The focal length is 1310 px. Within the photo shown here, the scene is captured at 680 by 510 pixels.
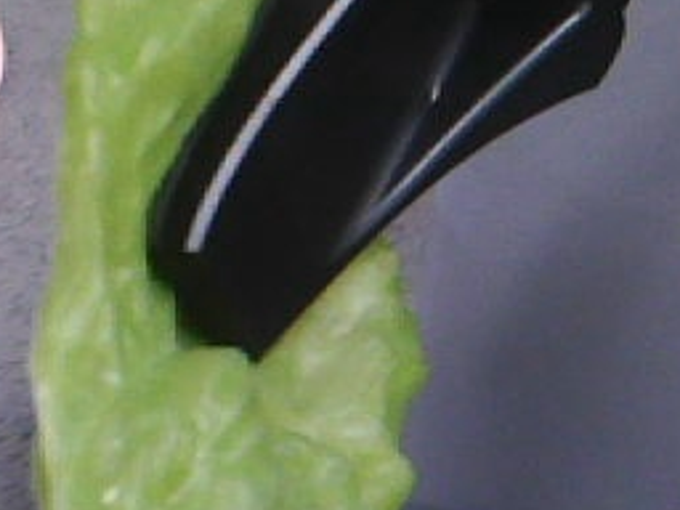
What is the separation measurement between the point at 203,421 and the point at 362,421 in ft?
0.096

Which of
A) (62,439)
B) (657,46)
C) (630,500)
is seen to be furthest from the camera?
(630,500)

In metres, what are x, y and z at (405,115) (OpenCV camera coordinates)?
(0.008, -0.017, 0.160)

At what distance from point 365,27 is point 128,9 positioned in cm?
2.9

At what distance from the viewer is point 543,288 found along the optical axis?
1.188 metres

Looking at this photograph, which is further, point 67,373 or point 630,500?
point 630,500

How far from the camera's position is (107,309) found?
0.120 m

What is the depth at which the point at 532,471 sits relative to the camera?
133.9 cm

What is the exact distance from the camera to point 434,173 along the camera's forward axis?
16.1 cm

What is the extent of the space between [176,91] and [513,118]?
0.173ft

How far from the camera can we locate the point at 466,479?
136.7 cm

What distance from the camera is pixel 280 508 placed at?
12.9 cm

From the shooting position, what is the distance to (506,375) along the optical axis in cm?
126.5

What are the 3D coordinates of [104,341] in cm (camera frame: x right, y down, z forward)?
(-2.1, 0.8, 11.8)

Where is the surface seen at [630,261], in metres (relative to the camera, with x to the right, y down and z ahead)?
(0.250, 0.006, 1.154)

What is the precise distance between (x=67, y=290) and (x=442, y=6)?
2.67 inches

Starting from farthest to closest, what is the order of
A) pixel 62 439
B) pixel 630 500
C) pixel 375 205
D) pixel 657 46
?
pixel 630 500
pixel 657 46
pixel 375 205
pixel 62 439

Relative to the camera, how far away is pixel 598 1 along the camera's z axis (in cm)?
17.1

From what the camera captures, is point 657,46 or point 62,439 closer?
point 62,439

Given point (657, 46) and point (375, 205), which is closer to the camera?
point (375, 205)

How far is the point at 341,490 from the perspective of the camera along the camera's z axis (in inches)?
5.45

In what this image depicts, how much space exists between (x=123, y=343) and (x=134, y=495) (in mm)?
14
